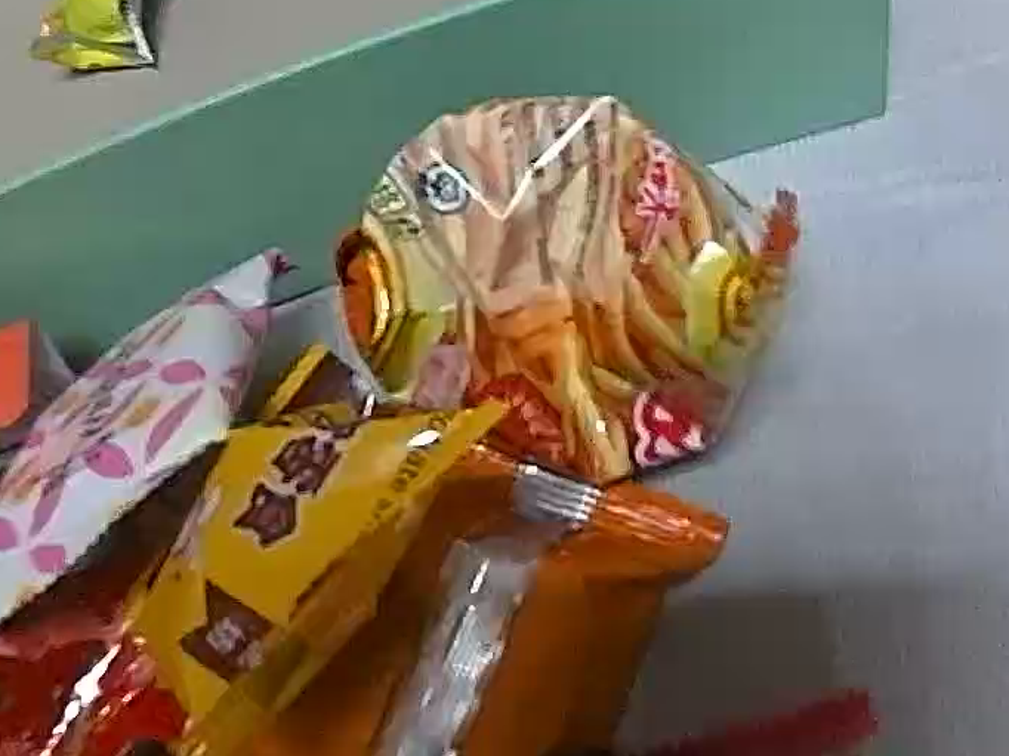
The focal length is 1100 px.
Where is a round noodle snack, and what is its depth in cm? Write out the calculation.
Location: (570, 284)
Edges: (381, 176), (744, 376)
Span in the image = sqrt((744 - 381)^2 + (376 - 176)^2) = 414 px
Physical span: about 6.3 cm
Distance from the camera = focal length * physical span / span in the image = 1100 * 6.3 / 414 = 16.7 cm
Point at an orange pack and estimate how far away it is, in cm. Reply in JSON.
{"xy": [484, 722], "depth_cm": 13.7}
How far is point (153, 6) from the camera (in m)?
0.317
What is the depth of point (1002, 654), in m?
0.159
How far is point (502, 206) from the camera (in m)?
0.159
